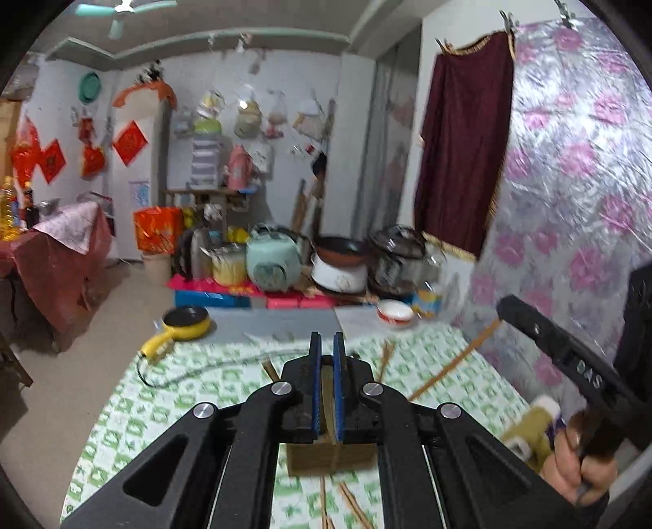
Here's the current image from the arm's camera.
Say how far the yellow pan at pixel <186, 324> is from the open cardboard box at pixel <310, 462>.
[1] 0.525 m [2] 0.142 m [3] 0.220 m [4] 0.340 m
1

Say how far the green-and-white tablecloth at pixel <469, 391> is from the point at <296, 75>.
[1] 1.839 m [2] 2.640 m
2

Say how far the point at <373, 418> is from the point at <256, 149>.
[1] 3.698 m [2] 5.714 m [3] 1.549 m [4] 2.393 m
4

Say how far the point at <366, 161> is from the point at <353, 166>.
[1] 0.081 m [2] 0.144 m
2

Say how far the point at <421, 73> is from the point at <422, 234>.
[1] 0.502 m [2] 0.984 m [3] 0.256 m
2

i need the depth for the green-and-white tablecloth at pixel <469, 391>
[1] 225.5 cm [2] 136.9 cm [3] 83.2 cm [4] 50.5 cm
4

